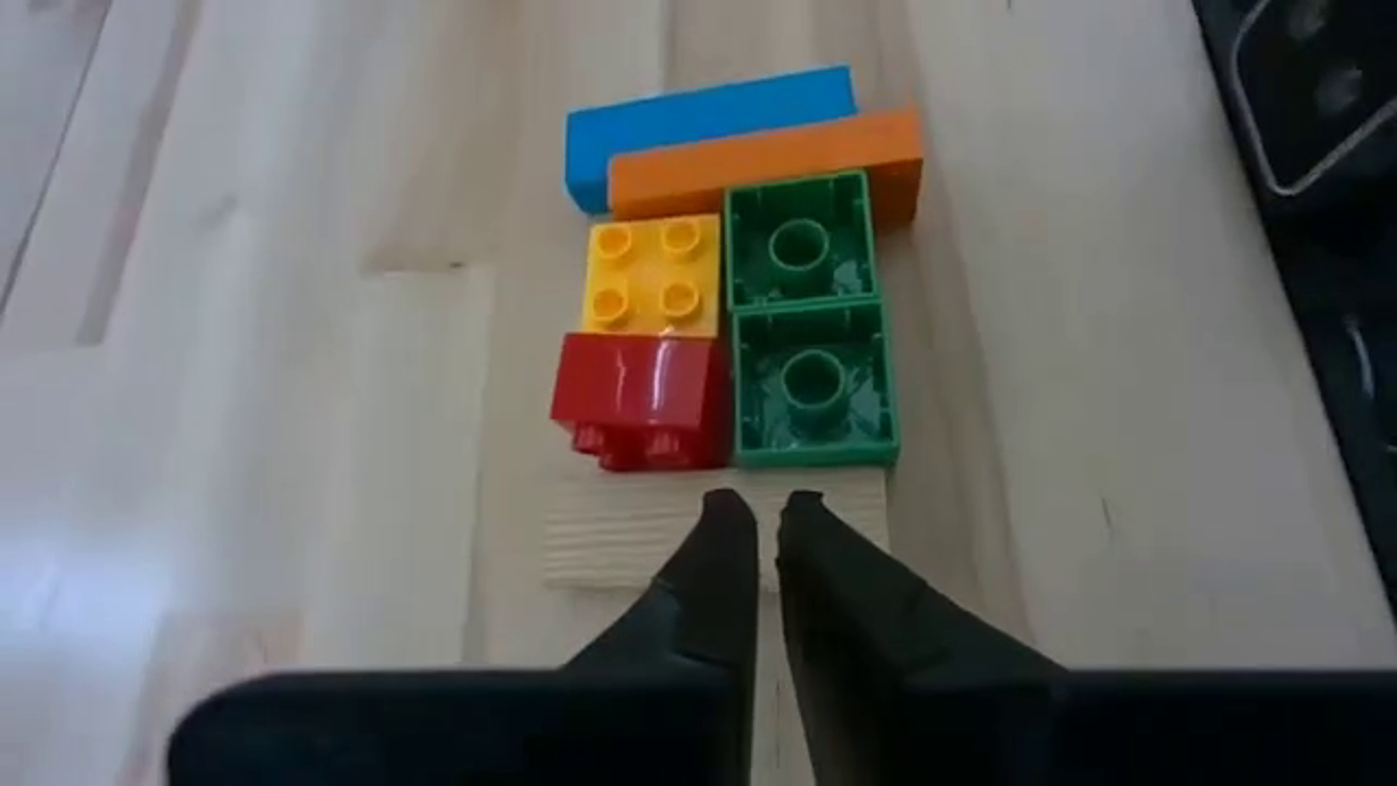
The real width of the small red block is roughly 37 mm.
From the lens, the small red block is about 142 mm away.
